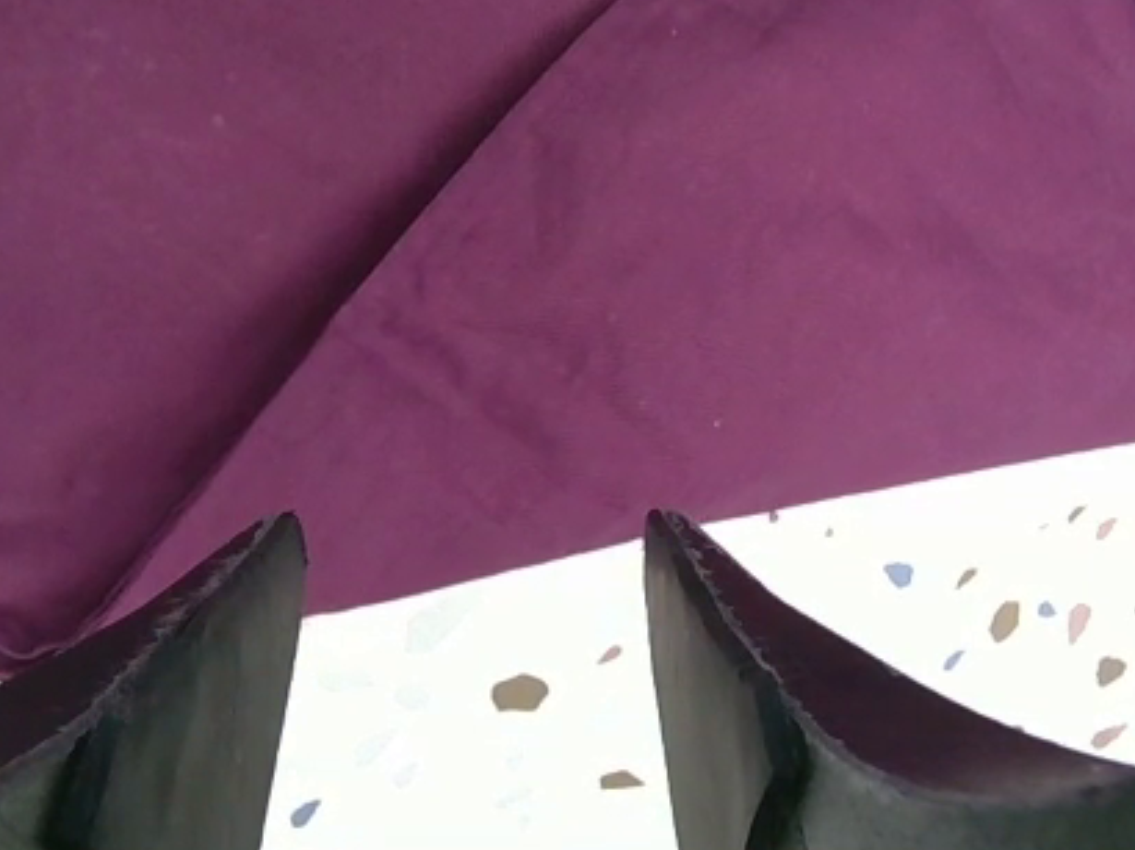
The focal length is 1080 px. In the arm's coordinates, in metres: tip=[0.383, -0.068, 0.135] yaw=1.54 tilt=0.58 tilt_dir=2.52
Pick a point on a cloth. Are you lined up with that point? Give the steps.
Cloth: at (78, 17)
Spot straight below the gripper: (316, 275)
Gap right in the image ≈ -0.045 m
Gap up in the image ≈ 0.059 m
Image right, in the arm's axes = (cos(yaw), sin(yaw)) = (cos(1.54), sin(1.54)) = (0.031, 1.000)
Image up, in the arm's axes = (-sin(yaw), cos(yaw)) = (-1.000, 0.031)
Move = gap right × image right + gap up × image up = -0.045 × (0.031, 1.000) + 0.059 × (-1.000, 0.031) = (-0.060, -0.043) m
Goal = tip + move = (0.383, -0.068) + (-0.060, -0.043) = (0.323, -0.111) m
Distance to move = √((-0.060)² + (-0.043)²) = 0.074 m
Lined up (within 0.02 m)? 0.074 ≥ 0.02, so no
